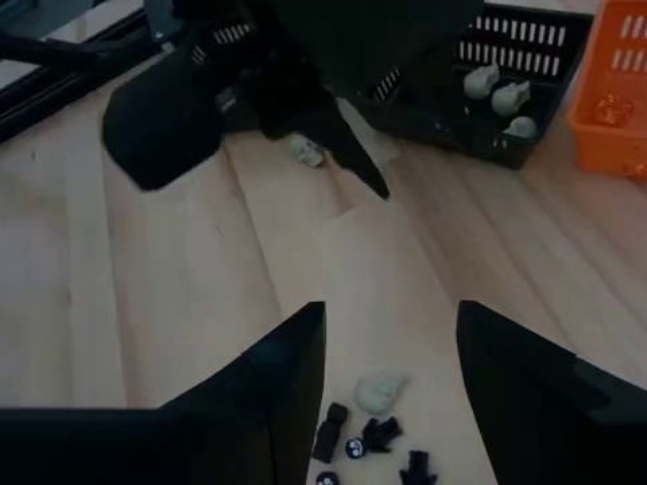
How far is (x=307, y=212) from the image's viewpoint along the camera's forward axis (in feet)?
1.180

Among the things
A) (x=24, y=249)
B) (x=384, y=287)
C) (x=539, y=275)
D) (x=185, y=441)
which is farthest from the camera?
(x=24, y=249)

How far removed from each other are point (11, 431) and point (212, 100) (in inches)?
5.36

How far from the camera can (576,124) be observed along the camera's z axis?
9.89 inches

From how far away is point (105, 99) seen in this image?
533 millimetres

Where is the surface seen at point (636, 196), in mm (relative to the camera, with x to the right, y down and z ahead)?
(206, -31, 275)

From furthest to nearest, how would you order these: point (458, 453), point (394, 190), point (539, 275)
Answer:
point (394, 190), point (539, 275), point (458, 453)

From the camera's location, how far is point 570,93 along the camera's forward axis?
32.5cm

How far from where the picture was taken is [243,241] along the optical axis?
36.9cm

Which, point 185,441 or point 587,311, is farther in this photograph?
point 587,311

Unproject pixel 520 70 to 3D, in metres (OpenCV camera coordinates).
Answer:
(0.158, -0.137, 0.340)

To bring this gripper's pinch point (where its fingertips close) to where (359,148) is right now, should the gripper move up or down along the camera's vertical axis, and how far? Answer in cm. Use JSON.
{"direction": "up", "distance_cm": 6.1}

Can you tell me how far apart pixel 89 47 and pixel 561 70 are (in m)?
0.505

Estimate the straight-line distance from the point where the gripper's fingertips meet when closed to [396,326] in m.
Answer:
0.191

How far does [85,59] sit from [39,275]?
0.846ft

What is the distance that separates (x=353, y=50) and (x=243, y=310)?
262mm

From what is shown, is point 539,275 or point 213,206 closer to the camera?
point 539,275

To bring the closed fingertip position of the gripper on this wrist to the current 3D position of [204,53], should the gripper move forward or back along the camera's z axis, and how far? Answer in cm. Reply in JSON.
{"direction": "forward", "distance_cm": 5.6}

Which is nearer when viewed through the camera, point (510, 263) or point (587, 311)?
point (587, 311)

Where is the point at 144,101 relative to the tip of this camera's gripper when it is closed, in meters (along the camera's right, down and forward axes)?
(-0.077, -0.067, 0.043)

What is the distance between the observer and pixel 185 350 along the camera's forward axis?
0.340m

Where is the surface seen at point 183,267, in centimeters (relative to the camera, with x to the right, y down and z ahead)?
(-11.7, 2.1, 37.7)

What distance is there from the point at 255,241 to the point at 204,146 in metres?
0.212

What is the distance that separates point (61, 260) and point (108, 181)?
0.091m

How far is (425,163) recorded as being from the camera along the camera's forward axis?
34.2 centimetres

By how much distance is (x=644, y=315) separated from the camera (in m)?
0.244

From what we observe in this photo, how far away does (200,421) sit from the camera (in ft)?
0.130
